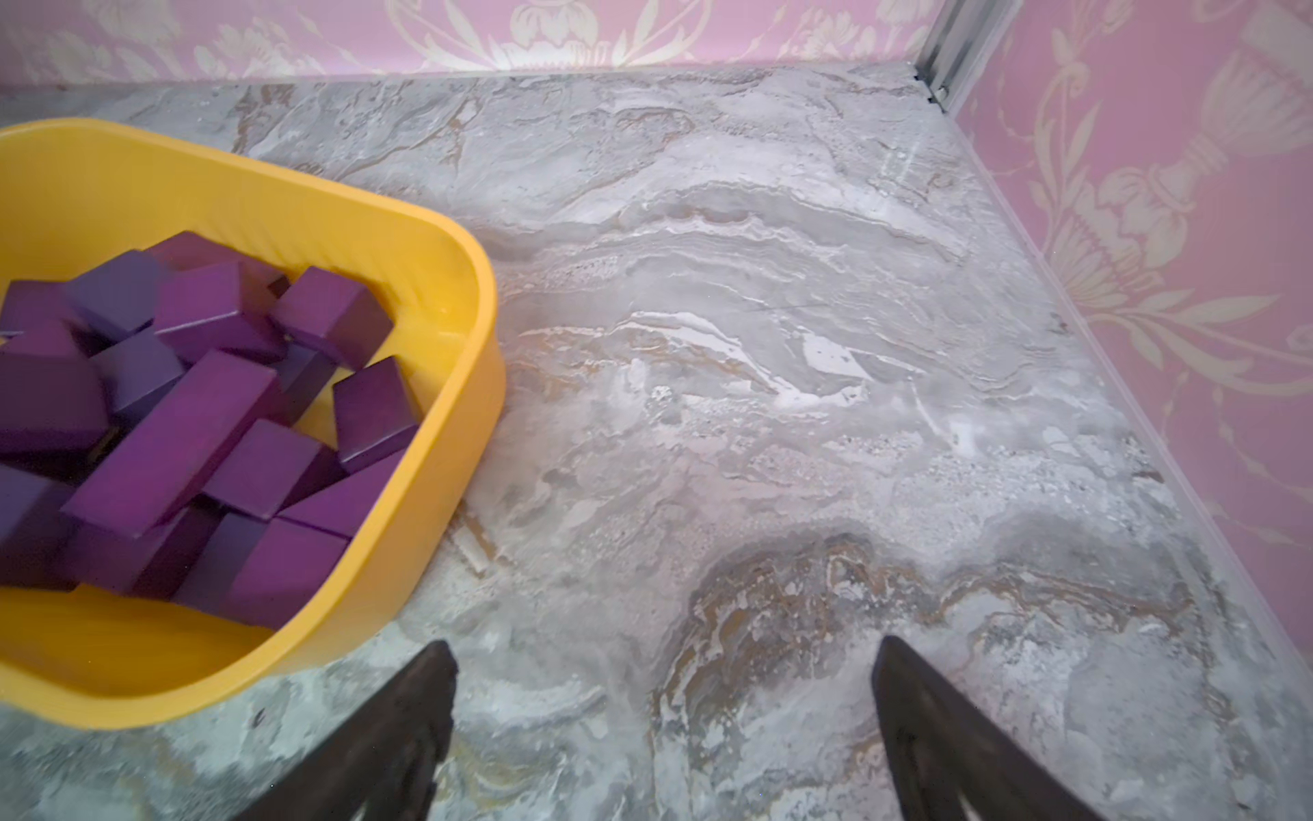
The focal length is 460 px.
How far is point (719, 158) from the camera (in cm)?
30.5
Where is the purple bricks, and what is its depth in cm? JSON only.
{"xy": [214, 427], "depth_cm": 16.8}
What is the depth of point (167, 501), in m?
0.154
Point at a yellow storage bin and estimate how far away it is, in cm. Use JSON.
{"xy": [440, 442], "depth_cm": 14.5}
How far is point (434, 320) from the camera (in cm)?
22.3
